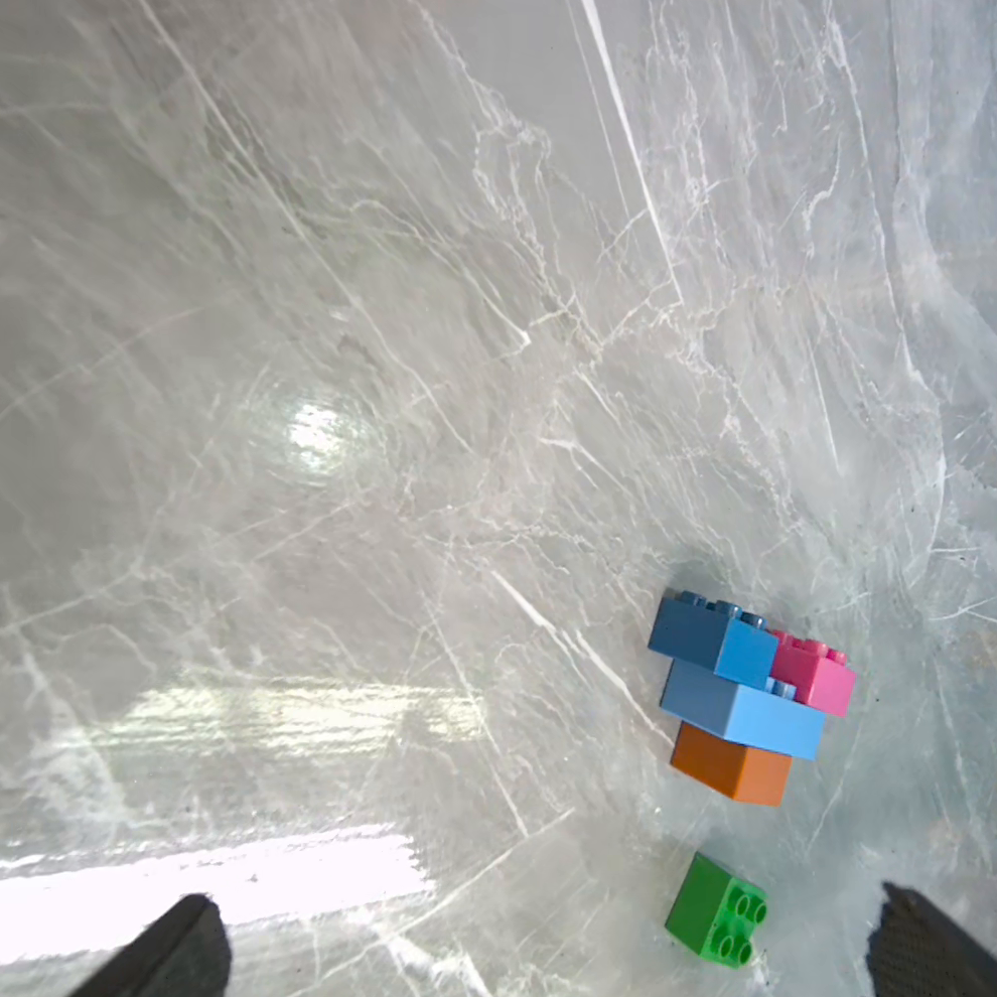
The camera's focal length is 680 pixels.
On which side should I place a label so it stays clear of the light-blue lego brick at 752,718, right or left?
left
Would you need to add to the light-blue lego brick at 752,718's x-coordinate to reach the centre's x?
no
